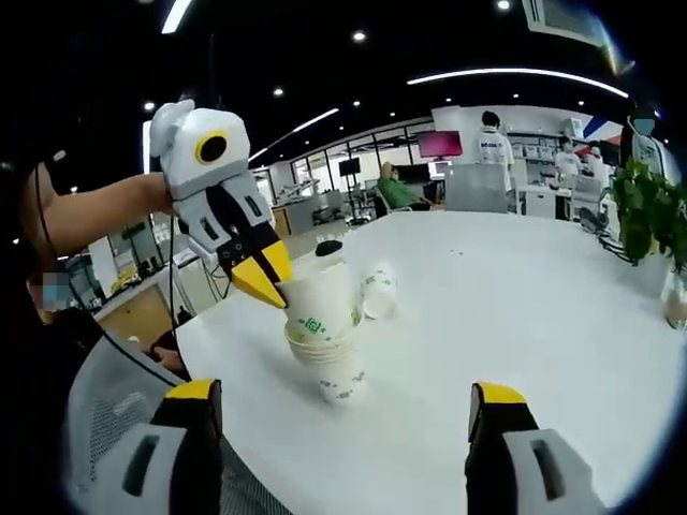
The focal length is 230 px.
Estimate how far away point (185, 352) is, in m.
0.363
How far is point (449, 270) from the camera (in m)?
0.471
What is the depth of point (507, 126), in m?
2.861
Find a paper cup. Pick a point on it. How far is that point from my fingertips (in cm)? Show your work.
Where the fingertips would meet: at (363, 367), depth ≈ 12.8 cm
Paper cup: at (380, 279), depth ≈ 36.2 cm
Forward = object depth - fingertip depth = 36.2 - 12.8 = 23.4 cm
Right of the fingertips ≈ 4.6 cm
Down from the fingertips ≈ -4.9 cm
Total distance = sqrt(forward^2 + right^2 + down^2) = sqrt(23.4^2 + 4.6^2 + (-4.9)^2) = 24.3 cm
